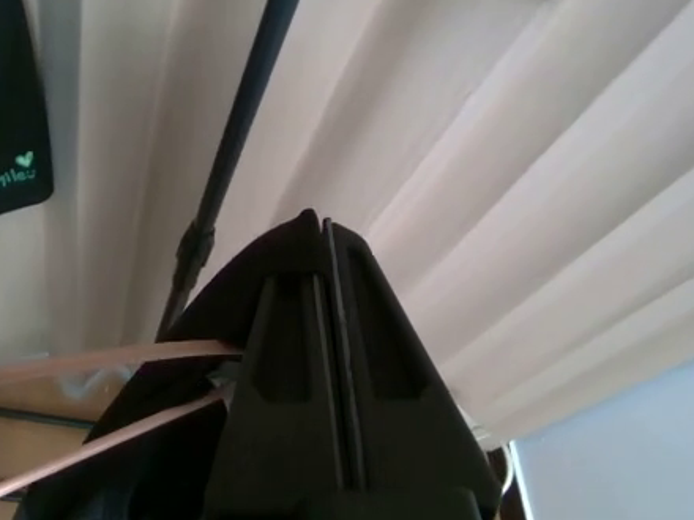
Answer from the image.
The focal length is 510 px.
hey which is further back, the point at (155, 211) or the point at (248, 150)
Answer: Between the point at (155, 211) and the point at (248, 150), the one lying at greater depth is the point at (155, 211).
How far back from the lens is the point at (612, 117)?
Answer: The depth at the point at (612, 117) is 66.6 centimeters.
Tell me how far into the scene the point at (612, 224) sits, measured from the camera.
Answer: The z-distance from the camera to the point at (612, 224) is 81.2 centimeters.
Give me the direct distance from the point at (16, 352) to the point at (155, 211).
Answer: The distance of the point at (16, 352) from the point at (155, 211) is about 59.0 centimeters.
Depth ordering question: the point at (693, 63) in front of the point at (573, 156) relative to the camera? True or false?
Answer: true
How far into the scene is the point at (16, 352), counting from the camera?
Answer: From where the picture was taken, the point at (16, 352) is about 106.7 centimeters away.
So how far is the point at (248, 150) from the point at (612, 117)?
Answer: The Euclidean distance from the point at (248, 150) to the point at (612, 117) measures 44.9 centimeters.
